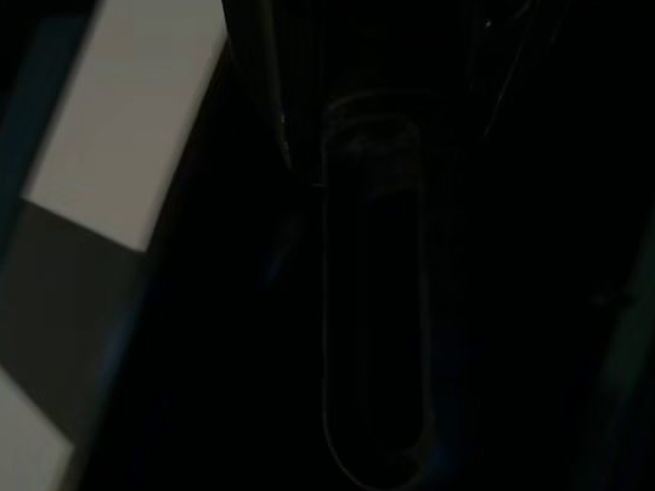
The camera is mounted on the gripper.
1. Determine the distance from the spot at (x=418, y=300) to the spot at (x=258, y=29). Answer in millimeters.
Close to 42 millimeters.
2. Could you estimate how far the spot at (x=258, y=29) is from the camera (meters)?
Approximately 0.064 meters.
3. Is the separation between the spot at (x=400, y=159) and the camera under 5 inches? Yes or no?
Yes.
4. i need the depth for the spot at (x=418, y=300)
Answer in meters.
0.061 meters from the camera.
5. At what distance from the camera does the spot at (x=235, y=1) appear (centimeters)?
6.1 centimeters from the camera.
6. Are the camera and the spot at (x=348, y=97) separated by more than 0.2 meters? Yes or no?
No.
